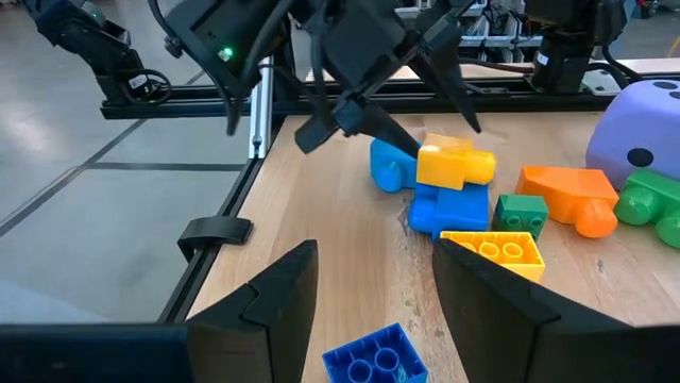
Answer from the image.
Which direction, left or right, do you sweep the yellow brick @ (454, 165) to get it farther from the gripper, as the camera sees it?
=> right
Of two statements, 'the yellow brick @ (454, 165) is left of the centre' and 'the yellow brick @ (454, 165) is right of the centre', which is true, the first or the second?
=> the second
